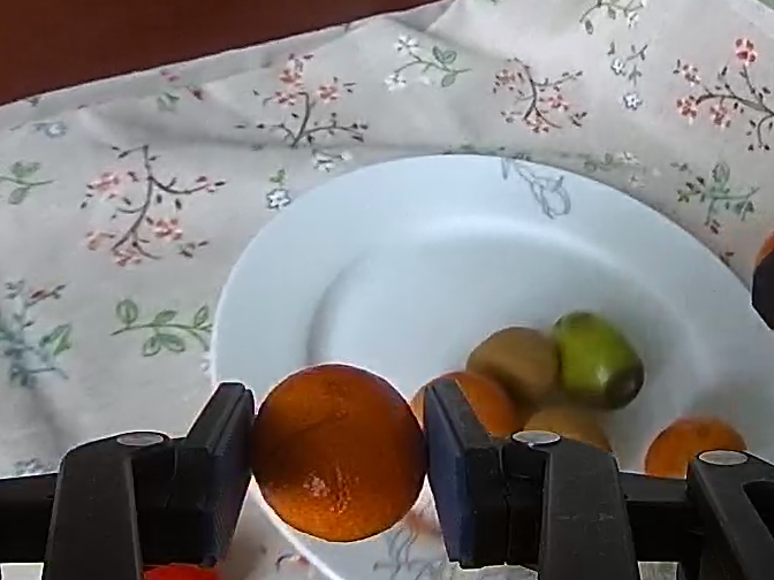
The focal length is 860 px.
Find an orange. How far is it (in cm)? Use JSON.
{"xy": [340, 452], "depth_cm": 13.8}
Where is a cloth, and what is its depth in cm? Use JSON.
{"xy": [7, 281], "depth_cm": 28.9}
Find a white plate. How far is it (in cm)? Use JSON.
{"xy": [397, 265], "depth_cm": 31.6}
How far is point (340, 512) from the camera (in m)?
0.137
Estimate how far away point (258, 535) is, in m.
0.233
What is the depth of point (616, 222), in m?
0.338
